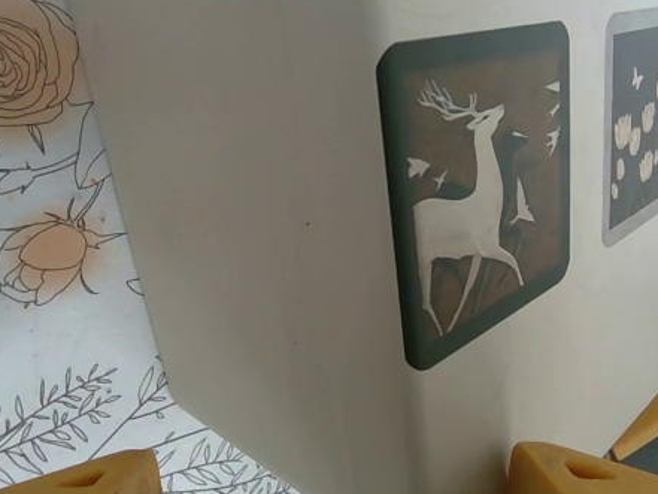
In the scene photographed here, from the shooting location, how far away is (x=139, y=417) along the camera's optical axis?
14.1 centimetres

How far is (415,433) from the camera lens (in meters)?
0.075

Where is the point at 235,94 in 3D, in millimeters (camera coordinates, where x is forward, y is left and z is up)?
(80, 13, 21)

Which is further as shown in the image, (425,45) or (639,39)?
(639,39)

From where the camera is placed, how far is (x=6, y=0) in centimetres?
11.0

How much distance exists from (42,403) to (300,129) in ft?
0.302

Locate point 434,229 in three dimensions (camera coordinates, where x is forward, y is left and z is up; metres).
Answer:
(0.070, -0.012, 0.002)

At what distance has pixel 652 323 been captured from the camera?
127 mm

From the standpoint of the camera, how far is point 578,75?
0.286 ft

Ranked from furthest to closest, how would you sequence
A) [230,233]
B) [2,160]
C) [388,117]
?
[2,160] > [230,233] > [388,117]

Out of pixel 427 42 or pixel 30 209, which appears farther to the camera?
pixel 30 209

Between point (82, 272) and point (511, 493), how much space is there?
95 millimetres

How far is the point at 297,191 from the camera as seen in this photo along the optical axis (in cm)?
7.6

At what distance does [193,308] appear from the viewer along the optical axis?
0.115m

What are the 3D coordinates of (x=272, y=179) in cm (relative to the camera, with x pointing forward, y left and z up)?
(8.0, 0.8, 0.9)

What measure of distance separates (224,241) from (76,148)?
0.049m

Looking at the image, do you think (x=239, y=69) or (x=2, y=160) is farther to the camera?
(x=2, y=160)

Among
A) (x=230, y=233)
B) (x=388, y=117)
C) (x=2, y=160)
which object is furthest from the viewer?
(x=2, y=160)

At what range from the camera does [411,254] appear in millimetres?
68

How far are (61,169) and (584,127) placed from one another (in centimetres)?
10.0

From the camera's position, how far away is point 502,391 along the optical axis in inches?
3.41

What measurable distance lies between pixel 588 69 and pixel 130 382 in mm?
115
